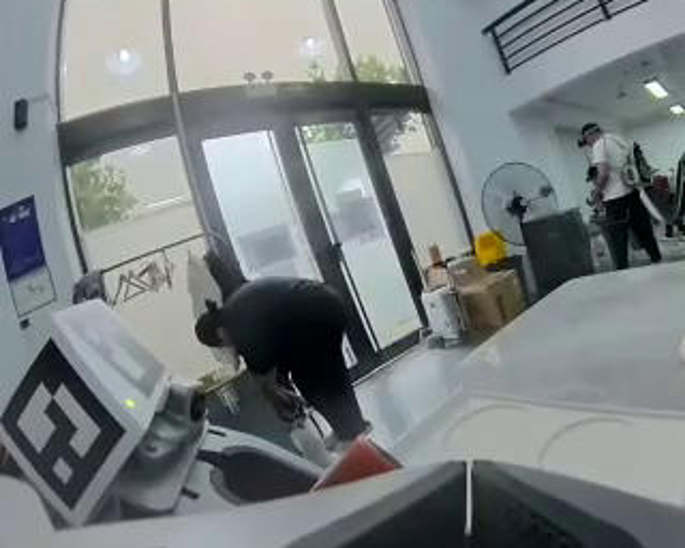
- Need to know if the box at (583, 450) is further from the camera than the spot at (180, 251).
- No.
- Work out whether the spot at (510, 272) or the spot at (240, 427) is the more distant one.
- The spot at (510, 272).
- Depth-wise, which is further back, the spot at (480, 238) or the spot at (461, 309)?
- The spot at (480, 238).
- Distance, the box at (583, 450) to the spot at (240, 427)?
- 2.18 metres.
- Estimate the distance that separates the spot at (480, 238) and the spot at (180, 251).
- 2.76 metres.
